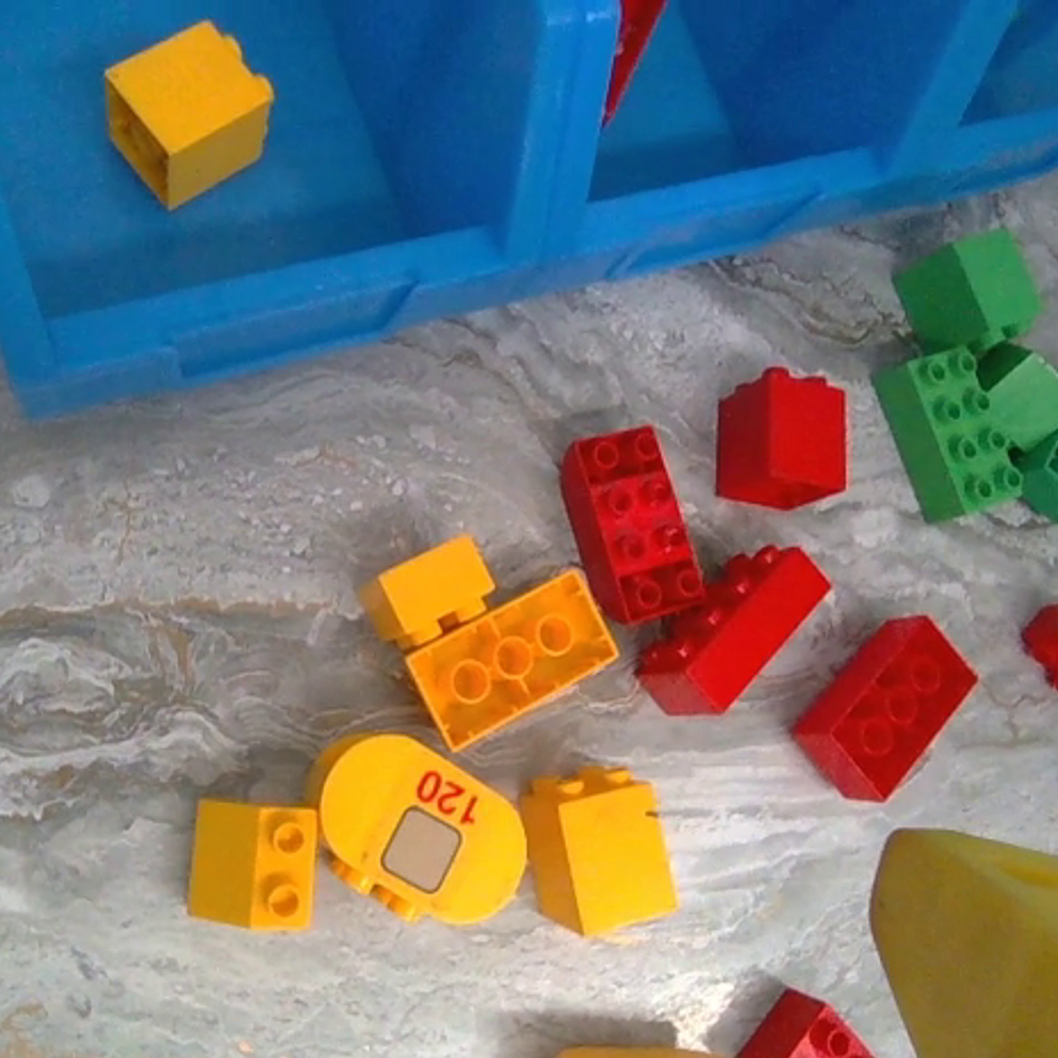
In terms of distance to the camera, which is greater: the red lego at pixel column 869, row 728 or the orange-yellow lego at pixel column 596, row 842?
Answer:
the red lego
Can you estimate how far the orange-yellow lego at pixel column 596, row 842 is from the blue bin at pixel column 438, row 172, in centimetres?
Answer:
20.9 cm
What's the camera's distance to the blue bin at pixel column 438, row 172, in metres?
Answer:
0.278 m
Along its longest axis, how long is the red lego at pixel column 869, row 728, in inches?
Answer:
2.6 in
